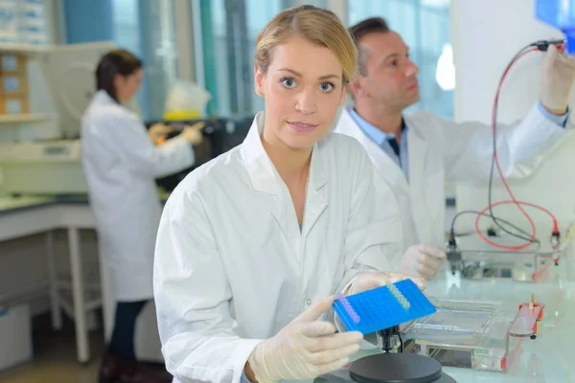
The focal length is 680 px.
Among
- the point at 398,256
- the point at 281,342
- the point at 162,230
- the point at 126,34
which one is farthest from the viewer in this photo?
the point at 126,34

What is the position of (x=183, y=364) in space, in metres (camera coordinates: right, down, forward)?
(-0.16, 0.27, 1.07)

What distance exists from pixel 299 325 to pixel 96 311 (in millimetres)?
2991

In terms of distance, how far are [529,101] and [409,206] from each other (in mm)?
402

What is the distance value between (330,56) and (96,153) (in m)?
1.75

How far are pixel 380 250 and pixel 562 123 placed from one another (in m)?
0.59

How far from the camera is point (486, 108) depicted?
1788 mm

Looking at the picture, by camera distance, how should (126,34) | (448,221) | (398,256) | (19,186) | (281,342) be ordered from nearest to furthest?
(281,342)
(398,256)
(448,221)
(19,186)
(126,34)

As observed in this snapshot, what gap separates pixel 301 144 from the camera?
121 centimetres

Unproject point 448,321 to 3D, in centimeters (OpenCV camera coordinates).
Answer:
(24, 20, 104)

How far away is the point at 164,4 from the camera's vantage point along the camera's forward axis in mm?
3801

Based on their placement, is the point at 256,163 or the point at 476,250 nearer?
the point at 256,163

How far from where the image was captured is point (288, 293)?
1243 millimetres

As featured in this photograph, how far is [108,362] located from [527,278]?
1.83 meters

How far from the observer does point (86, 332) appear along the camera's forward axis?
11.0 feet

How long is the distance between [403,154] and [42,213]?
6.15ft

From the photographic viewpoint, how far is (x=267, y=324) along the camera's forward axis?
1.22 m

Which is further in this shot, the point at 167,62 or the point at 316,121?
the point at 167,62

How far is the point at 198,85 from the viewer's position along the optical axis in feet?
12.2

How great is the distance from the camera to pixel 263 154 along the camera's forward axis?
1.26 metres

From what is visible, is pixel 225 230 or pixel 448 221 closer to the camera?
pixel 225 230

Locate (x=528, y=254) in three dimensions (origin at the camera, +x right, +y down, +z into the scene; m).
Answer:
(0.51, 0.13, 1.44)

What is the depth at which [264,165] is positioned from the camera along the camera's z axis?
4.10 feet
